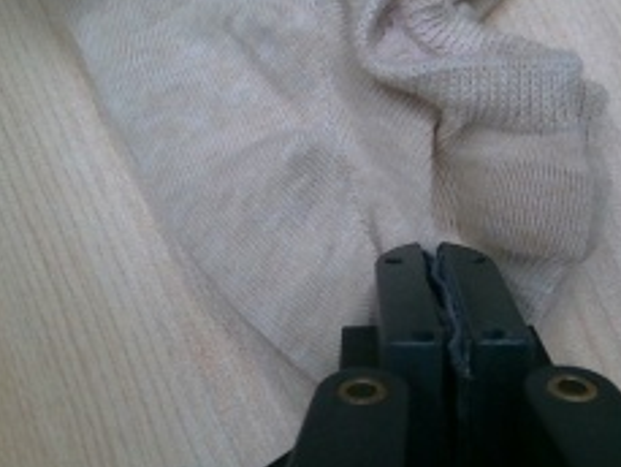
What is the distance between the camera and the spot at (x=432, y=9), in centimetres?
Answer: 10.9 cm.
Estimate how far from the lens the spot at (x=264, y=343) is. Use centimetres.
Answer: Depth: 11.7 cm.
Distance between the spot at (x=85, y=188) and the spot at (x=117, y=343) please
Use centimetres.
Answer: Somewhere around 3.3 cm.
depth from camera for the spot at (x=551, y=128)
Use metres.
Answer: The depth is 0.094 m.
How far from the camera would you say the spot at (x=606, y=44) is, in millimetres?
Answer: The depth is 115 mm.
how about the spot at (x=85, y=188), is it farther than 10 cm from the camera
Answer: yep
